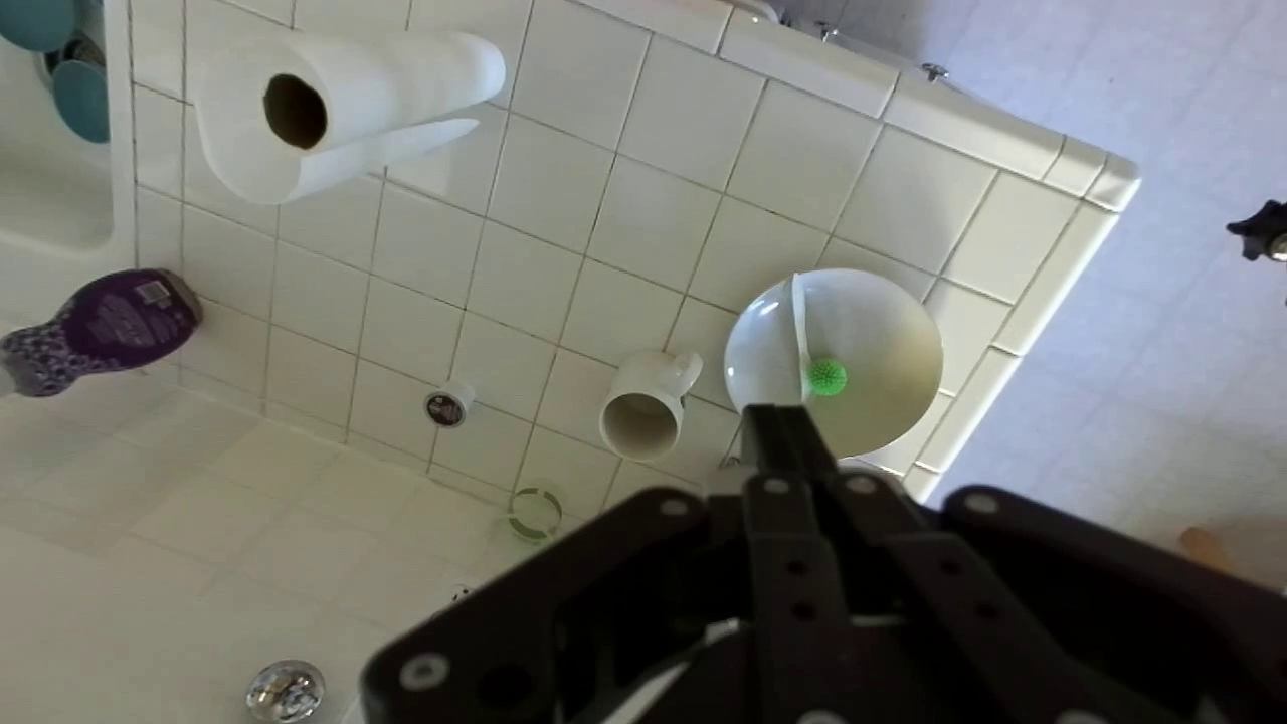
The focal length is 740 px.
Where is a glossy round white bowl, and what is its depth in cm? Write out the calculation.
Position in the image: (889, 322)
Opposite edges: (741, 313), (933, 399)
Apparent size = sqrt((933 - 741)^2 + (399 - 313)^2) = 210 px
True size: about 21.3 cm
Depth = focal length * true size / apparent size = 740 * 21.3 / 210 = 75.1 cm
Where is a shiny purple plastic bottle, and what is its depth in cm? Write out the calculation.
Position in the image: (136, 320)
Opposite edges: (82, 287), (114, 372)
Apparent size = sqrt((114 - 82)^2 + (372 - 287)^2) = 91 px
True size: about 9.5 cm
Depth = focal length * true size / apparent size = 740 * 9.5 / 91 = 77.3 cm
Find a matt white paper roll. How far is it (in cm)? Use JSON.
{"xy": [411, 75], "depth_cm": 53.4}
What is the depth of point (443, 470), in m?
0.932
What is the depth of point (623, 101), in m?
0.687
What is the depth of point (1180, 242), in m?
1.599
